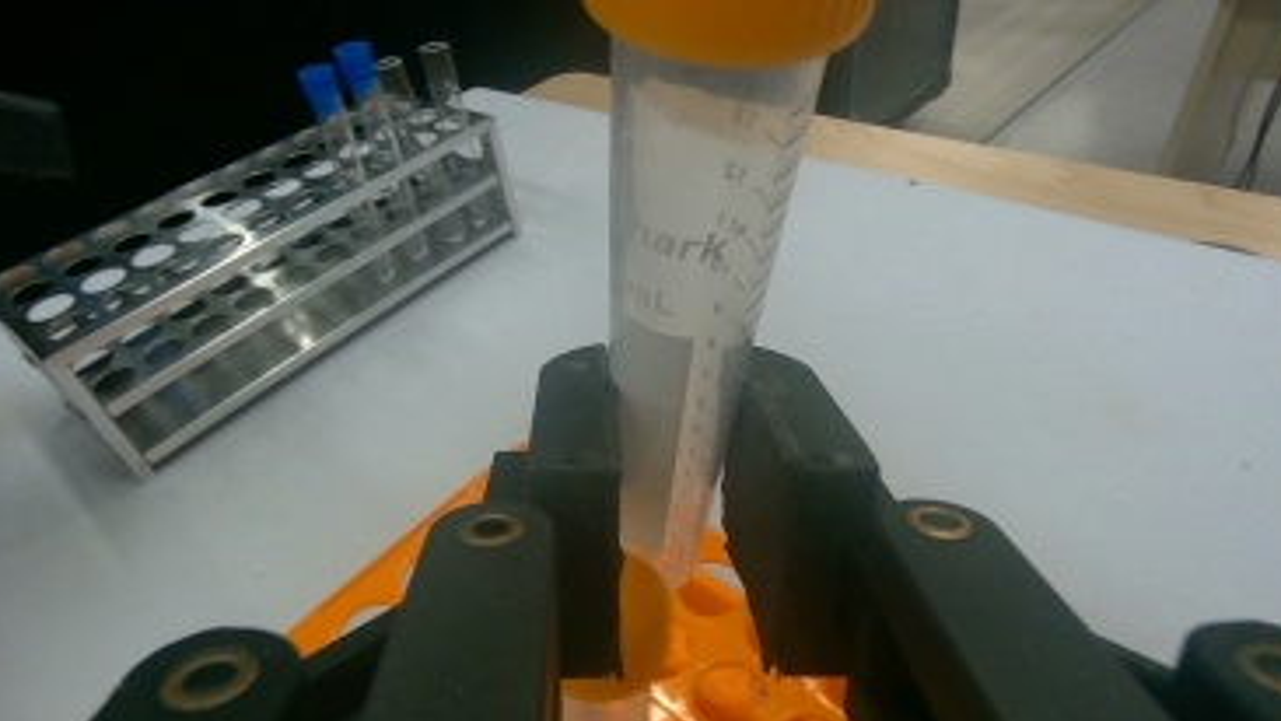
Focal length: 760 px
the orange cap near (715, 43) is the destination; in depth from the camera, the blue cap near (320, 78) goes closer
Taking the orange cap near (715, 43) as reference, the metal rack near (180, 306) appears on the left side in the photo.
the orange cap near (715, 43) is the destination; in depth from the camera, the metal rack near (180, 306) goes closer
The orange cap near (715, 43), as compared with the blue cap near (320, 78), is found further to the right in the image.
